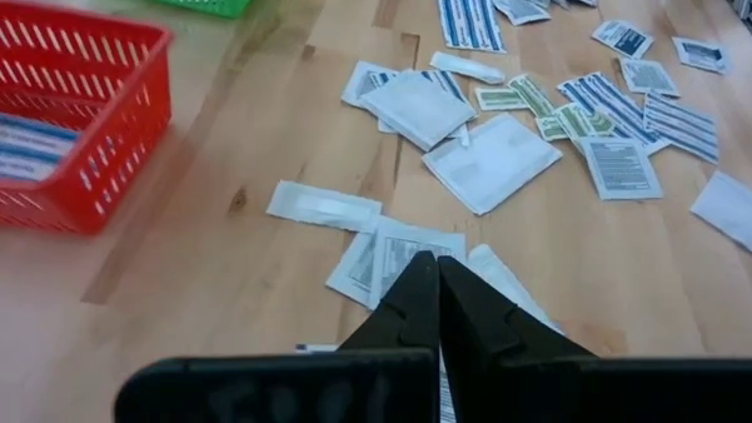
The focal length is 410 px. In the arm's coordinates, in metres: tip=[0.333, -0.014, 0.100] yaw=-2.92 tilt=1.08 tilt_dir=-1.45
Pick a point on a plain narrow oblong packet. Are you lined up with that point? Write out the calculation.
Plain narrow oblong packet: at (732, 208)
Spot straight below the gripper: (392, 381)
Offset right in the picture ≈ 0.231 m
Offset up in the picture ≈ 0.118 m
Picture right, in the arm's axes = (cos(yaw), sin(yaw)) = (cos(-2.92), sin(-2.92)) = (-0.976, -0.220)
Picture up, in the arm's axes = (-sin(yaw), cos(yaw)) = (0.220, -0.976)
Move = offset right × picture right + offset up × picture up = 0.231 × (-0.976, -0.220) + 0.118 × (0.220, -0.976) = (-0.199, -0.166) m
Target = tip + move = (0.333, -0.014) + (-0.199, -0.166) = (0.134, -0.180) m
Length of the move = √((-0.199)² + (-0.166)²) = 0.259 m
Lined up (within 0.02 m)? 0.259 ≥ 0.02, so no
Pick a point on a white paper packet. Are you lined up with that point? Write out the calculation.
White paper packet: at (307, 204)
Spot straight below the gripper: (392, 381)
Offset right in the picture ≈ -0.050 m
Offset up in the picture ≈ 0.090 m
Picture right, in the arm's axes = (cos(yaw), sin(yaw)) = (cos(-2.92), sin(-2.92)) = (-0.976, -0.220)
Picture up, in the arm's axes = (-sin(yaw), cos(yaw)) = (0.220, -0.976)
Move = offset right × picture right + offset up × picture up = -0.050 × (-0.976, -0.220) + 0.090 × (0.220, -0.976) = (0.069, -0.077) m
Target = tip + move = (0.333, -0.014) + (0.069, -0.077) = (0.402, -0.091) m
Length of the move = √(0.069² + (-0.077)²) = 0.103 m
Lined up (within 0.02 m)? 0.103 ≥ 0.02, so no
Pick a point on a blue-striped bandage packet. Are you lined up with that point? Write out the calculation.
Blue-striped bandage packet: at (685, 127)
Spot straight below the gripper: (392, 381)
Offset right in the picture ≈ 0.230 m
Offset up in the picture ≈ 0.197 m
Picture right, in the arm's axes = (cos(yaw), sin(yaw)) = (cos(-2.92), sin(-2.92)) = (-0.976, -0.220)
Picture up, in the arm's axes = (-sin(yaw), cos(yaw)) = (0.220, -0.976)
Move = offset right × picture right + offset up × picture up = 0.230 × (-0.976, -0.220) + 0.197 × (0.220, -0.976) = (-0.181, -0.243) m
Target = tip + move = (0.333, -0.014) + (-0.181, -0.243) = (0.152, -0.257) m
Length of the move = √((-0.181)² + (-0.243)²) = 0.303 m
Lined up (within 0.02 m)? 0.303 ≥ 0.02, so no
